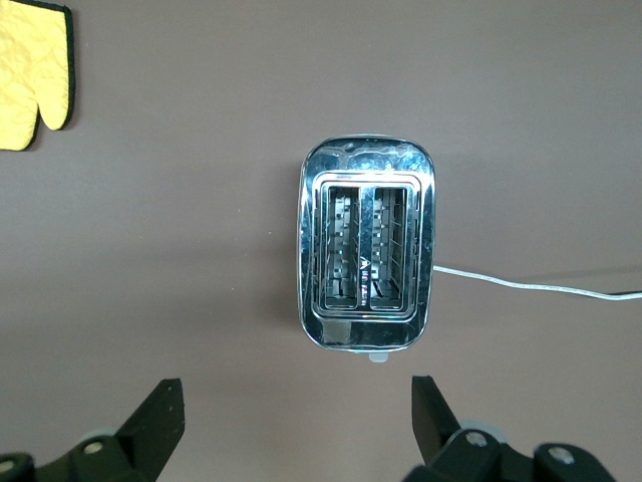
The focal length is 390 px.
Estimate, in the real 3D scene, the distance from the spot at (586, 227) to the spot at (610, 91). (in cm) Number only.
20.6

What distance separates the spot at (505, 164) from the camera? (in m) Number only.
0.599

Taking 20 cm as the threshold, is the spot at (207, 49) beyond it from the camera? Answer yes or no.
yes

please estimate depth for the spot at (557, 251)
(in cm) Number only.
61.2

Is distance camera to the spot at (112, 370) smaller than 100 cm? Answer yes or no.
yes

